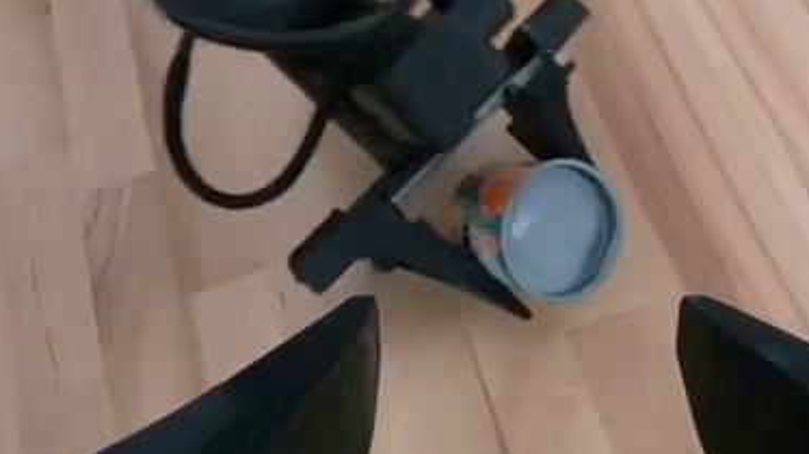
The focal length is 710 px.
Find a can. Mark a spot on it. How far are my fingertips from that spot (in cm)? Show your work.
Where the fingertips would meet: at (540, 322), depth ≈ 10.9 cm
Can: at (544, 215), depth ≈ 31.1 cm
Forward = object depth - fingertip depth = 31.1 - 10.9 = 20.2 cm
Right of the fingertips ≈ 2.1 cm
Down from the fingertips ≈ -1.3 cm
Distance = √(forward² + right² + down²) = √(20.2² + 2.1² + (-1.3)²) = 20.4 cm
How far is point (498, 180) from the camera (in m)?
0.325
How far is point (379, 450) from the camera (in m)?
0.343
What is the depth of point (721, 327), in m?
0.092
